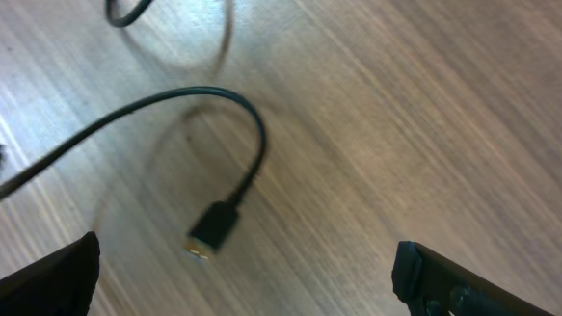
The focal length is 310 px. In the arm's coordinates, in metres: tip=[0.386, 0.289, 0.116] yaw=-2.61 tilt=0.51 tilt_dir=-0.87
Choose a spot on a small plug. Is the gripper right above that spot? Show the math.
Small plug: pixel (208, 234)
Where the gripper would land: (268, 205)
Error right in the image ≈ -0.042 m
Error up in the image ≈ -0.022 m
Image right, in the arm's axes = (cos(yaw), sin(yaw)) = (cos(-2.61), sin(-2.61)) = (-0.862, -0.507)
Image up, in the arm's axes = (-sin(yaw), cos(yaw)) = (0.507, -0.862)
Move = error right × image right + error up × image up = -0.042 × (-0.862, -0.507) + (-0.022) × (0.507, -0.862) = (0.025, 0.040) m
Target = tip + move = (0.386, 0.289) + (0.025, 0.040) = (0.411, 0.329) m
Length of the move = √(0.025² + 0.040²) = 0.047 m
Lined up (within 0.02 m)? 0.047 ≥ 0.02, so no
